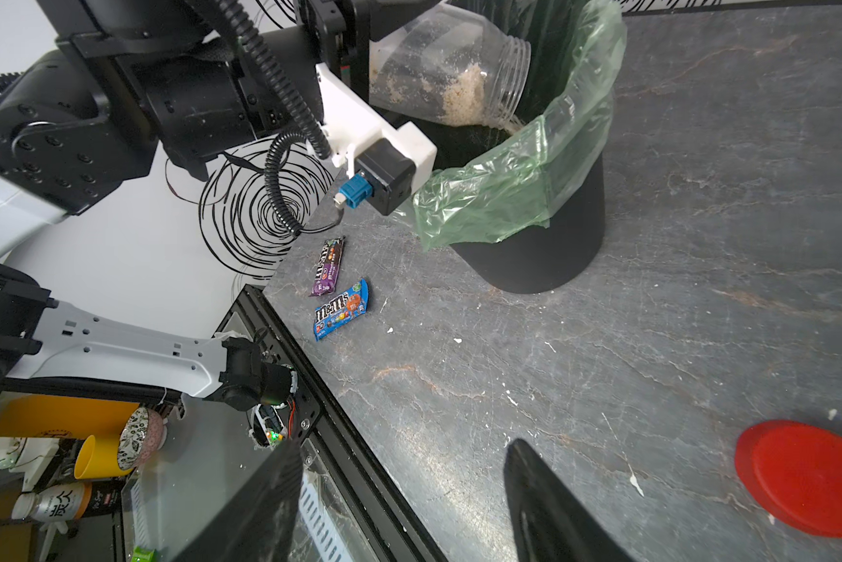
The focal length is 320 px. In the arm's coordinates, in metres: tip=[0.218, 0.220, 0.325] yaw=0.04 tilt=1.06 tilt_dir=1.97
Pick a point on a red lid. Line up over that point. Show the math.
Red lid: at (781, 461)
Spot straight below the gripper: (570, 460)
Gap right in the picture: about 0.147 m
Gap up in the picture: about 0.000 m
Picture right, in the arm's axes = (cos(yaw), sin(yaw)) = (cos(0.04), sin(0.04)) = (0.999, 0.040)
Picture up, in the arm's axes = (-sin(yaw), cos(yaw)) = (-0.040, 0.999)
Move = gap right * picture right + gap up * picture up = 0.147 * (0.999, 0.040) + 0.000 * (-0.040, 0.999) = (0.147, 0.006) m
New position = tip + move = (0.218, 0.220) + (0.147, 0.006) = (0.365, 0.226) m
Distance to move = sqrt(0.147^2 + 0.006^2) = 0.147 m
Lined up to begin with (within 0.02 m)? 0.147 >= 0.02, so no
